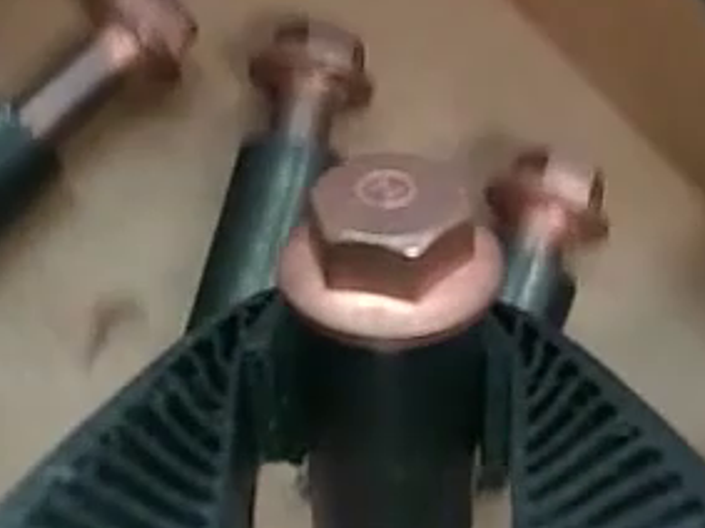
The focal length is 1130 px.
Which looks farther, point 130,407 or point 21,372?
point 21,372

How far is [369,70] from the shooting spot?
7.95 inches

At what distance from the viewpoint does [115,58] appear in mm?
190

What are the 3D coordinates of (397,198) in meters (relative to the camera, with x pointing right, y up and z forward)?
(0.005, 0.007, 0.116)

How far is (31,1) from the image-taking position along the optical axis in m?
0.20

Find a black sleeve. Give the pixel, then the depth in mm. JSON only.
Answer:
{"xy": [384, 447], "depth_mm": 124}

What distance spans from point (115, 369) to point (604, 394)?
96 millimetres

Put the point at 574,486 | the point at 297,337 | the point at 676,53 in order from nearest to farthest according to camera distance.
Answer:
the point at 574,486
the point at 297,337
the point at 676,53

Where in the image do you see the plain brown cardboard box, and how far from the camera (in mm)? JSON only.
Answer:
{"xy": [629, 48], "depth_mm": 191}

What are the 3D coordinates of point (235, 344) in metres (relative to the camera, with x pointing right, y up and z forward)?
(-0.012, -0.008, 0.120)

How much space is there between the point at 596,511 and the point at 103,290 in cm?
11.0

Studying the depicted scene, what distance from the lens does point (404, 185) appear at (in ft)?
0.38

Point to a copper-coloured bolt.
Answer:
(389,230)

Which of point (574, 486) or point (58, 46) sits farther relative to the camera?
point (58, 46)

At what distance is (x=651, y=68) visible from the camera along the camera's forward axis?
0.623 feet

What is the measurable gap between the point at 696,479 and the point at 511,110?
0.368ft

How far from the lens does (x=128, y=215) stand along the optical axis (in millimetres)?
192

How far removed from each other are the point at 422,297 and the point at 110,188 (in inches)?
3.64

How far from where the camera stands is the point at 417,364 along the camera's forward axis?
118mm

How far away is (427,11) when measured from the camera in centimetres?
20.7
